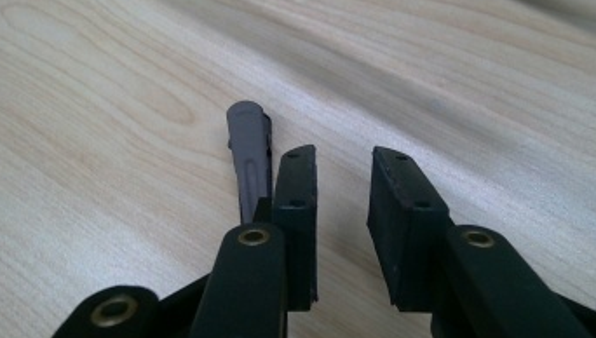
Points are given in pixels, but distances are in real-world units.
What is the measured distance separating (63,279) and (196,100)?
0.075m

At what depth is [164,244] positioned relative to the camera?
0.416 ft

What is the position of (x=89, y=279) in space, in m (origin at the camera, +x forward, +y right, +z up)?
(0.126, -0.068, -0.036)

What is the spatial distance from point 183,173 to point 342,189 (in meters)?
0.055

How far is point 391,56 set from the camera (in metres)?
0.138

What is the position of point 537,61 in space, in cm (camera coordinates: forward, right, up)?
(13.2, 8.6, 3.9)

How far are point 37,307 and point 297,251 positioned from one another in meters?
0.101

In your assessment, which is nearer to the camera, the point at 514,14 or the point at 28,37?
the point at 514,14

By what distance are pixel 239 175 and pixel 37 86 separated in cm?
10.2

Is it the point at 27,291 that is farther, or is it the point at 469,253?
the point at 27,291

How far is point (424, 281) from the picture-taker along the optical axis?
7.7 cm

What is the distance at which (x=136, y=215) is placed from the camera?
0.430ft

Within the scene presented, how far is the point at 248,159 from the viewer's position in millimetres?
117

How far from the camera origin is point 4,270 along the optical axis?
0.130 meters

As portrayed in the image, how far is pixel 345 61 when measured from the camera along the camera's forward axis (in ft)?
0.458

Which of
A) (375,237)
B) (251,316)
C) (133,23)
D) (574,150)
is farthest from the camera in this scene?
(133,23)

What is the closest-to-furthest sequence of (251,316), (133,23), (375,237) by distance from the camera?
(251,316), (375,237), (133,23)

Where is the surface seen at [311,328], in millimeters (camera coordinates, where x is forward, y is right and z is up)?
(115, 4, -48)

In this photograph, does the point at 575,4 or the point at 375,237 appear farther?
the point at 575,4

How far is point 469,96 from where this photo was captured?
13.1cm

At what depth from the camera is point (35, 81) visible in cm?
15.2

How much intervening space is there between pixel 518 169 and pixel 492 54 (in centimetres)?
4.4
